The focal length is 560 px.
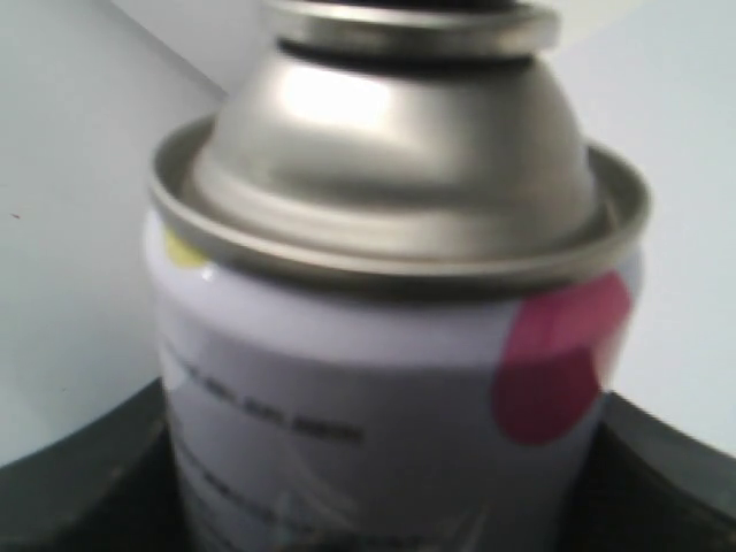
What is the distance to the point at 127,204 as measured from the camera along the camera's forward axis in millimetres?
478

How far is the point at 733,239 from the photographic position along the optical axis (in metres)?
0.218

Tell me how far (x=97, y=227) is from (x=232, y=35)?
195mm

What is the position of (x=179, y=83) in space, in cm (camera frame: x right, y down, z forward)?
(-15.6, -14.1, 48.0)

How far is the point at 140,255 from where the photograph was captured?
0.495 m

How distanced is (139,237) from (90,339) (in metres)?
0.096

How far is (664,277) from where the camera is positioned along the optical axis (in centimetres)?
23.0

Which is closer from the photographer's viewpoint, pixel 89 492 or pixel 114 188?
pixel 89 492

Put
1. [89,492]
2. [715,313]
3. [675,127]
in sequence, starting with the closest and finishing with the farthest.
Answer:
1. [89,492]
2. [715,313]
3. [675,127]

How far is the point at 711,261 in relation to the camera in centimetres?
22.0

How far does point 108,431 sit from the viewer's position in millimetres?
78

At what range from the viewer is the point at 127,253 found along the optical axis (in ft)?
1.601

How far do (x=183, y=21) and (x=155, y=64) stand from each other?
0.042m

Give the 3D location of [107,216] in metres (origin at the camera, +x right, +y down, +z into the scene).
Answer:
(-0.214, -0.028, 0.472)

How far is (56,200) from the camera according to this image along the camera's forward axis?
0.447 metres

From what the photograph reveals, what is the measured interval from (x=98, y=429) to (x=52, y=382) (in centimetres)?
46.2

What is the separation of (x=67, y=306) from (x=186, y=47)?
0.771ft

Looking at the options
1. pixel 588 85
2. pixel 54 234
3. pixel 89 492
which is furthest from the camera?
pixel 54 234

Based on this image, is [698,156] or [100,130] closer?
[698,156]

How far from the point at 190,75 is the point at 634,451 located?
48.2 centimetres

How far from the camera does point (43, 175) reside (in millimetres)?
437

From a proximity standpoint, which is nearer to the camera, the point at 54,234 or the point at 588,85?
the point at 588,85

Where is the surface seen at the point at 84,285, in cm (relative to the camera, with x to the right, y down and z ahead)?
(-23.3, 2.9, 47.4)
